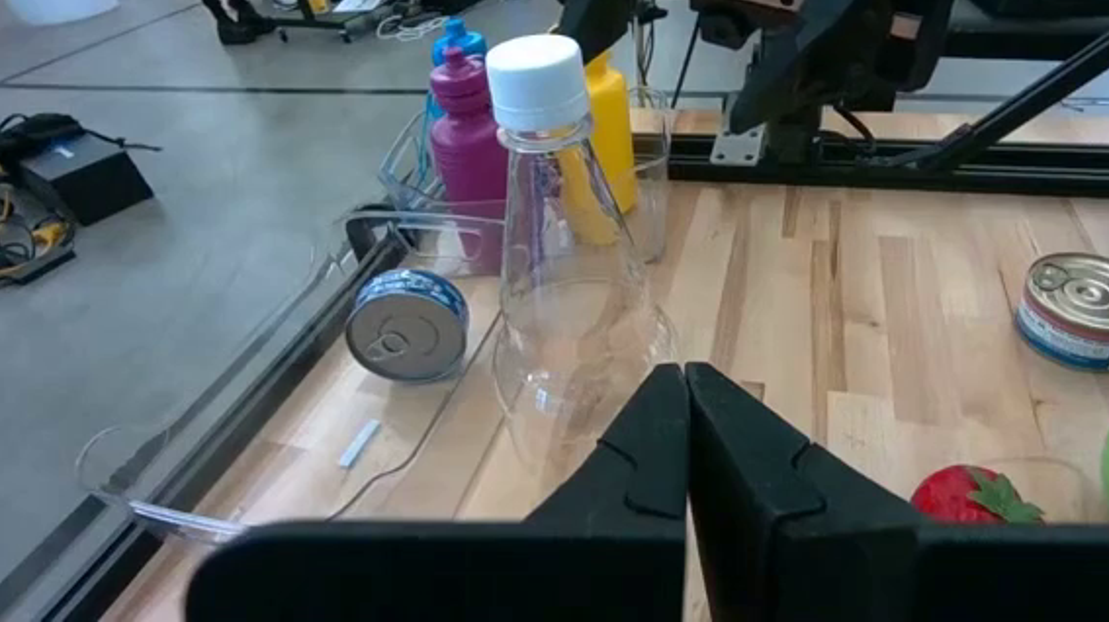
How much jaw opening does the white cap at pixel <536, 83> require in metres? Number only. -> 0.030
